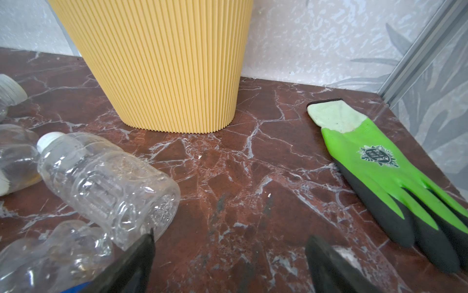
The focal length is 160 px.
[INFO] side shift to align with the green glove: 193 millimetres to the right
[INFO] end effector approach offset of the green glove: 60 millimetres
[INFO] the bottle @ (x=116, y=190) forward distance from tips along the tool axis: 37 millimetres
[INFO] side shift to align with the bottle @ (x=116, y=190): 83 millimetres to the left
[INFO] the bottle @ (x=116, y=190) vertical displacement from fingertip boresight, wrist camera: 4 millimetres up
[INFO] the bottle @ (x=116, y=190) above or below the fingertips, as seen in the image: above
